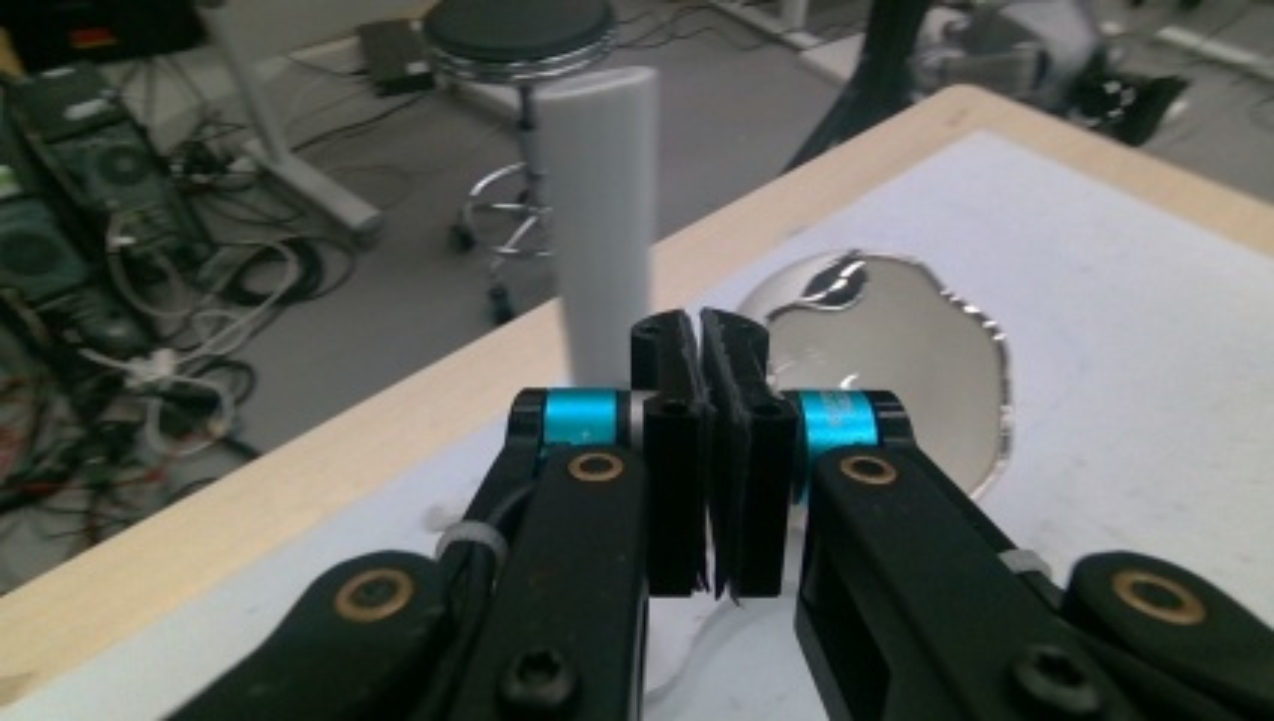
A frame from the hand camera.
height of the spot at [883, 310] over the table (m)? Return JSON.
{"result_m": 0.091}
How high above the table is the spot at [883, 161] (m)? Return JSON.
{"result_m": 0.000}
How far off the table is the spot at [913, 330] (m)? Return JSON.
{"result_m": 0.081}
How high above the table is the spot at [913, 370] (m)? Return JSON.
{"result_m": 0.061}
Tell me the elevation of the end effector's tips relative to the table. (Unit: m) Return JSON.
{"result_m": 0.219}
